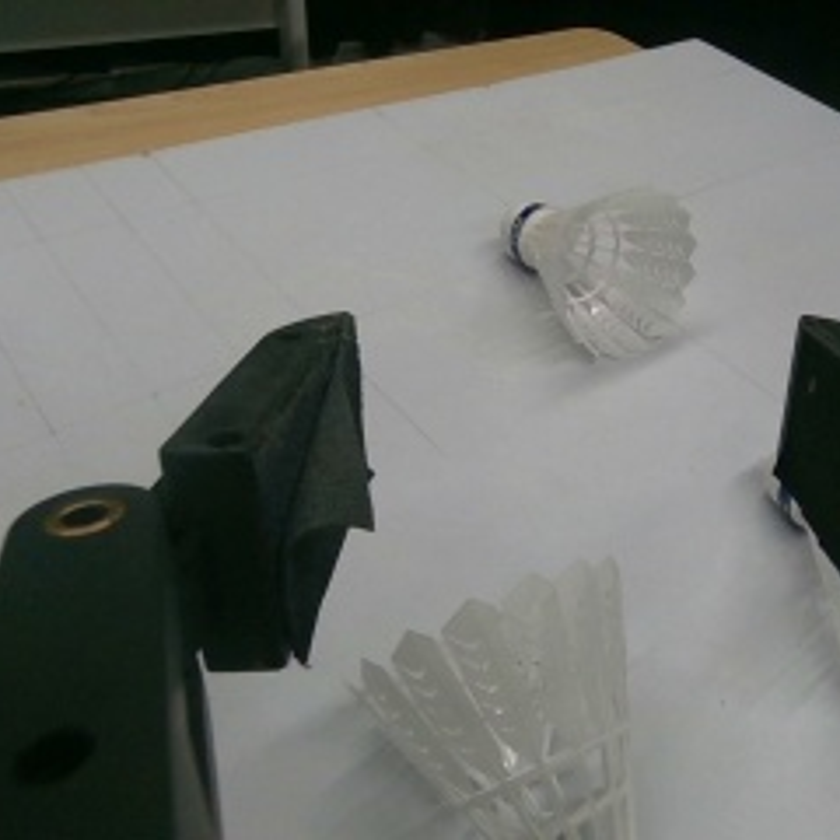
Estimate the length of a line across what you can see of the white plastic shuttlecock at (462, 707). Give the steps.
True size ≈ 4.9 cm
Edges: (373, 712), (625, 699)
Size in the image = √((625 − 373)² + (712 − 699)²) = 252 px
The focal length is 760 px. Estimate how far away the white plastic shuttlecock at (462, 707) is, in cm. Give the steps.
Distance from the camera = focal length × true size ÷ size in the image = 760 × 4.9 ÷ 252 = 14.8 cm
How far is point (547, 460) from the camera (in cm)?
24.7
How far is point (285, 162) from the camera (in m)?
0.355
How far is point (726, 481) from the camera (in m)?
0.253
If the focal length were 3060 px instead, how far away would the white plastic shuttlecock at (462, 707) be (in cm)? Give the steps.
Distance from the camera = focal length × true size ÷ size in the image = 3060 × 4.9 ÷ 252 = 59.5 cm
